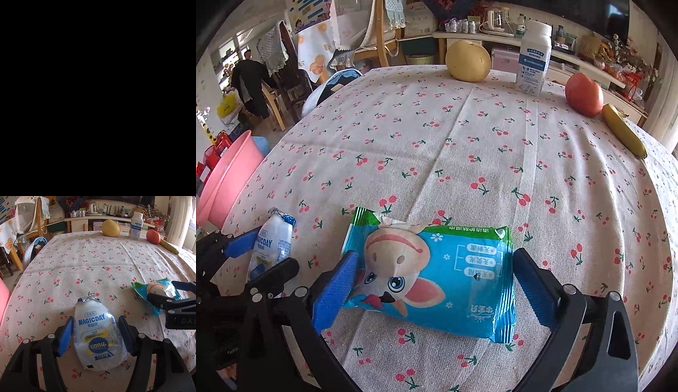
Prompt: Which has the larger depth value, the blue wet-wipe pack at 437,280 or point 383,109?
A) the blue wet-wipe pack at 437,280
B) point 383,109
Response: B

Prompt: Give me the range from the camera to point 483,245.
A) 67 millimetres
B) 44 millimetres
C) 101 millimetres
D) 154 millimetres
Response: C

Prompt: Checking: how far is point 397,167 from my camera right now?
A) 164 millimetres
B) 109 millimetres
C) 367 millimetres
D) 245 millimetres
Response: A

